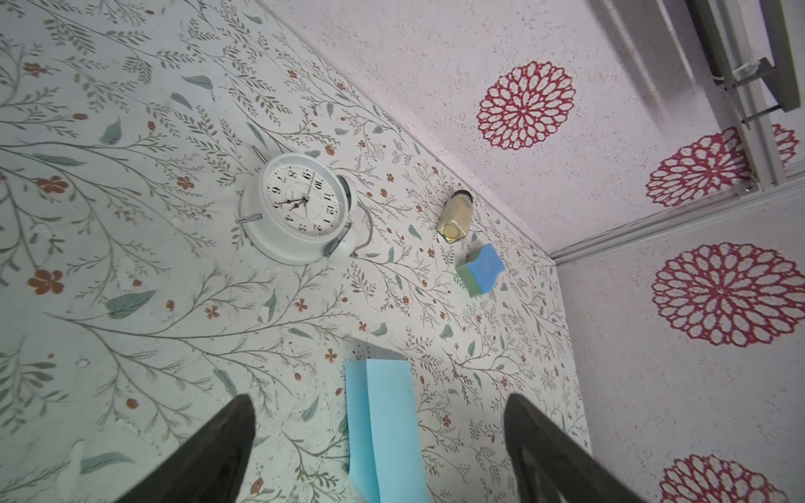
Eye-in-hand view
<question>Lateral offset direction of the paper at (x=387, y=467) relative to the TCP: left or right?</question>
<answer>right</answer>
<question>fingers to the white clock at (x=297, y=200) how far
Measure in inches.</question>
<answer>9.8</answer>
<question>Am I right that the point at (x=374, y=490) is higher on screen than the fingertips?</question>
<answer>no</answer>
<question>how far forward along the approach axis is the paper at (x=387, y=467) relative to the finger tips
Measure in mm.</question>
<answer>100</answer>
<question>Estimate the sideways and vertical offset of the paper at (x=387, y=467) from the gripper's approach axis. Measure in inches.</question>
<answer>right 0.4, down 8.8</answer>
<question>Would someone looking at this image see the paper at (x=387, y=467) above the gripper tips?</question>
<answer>no</answer>
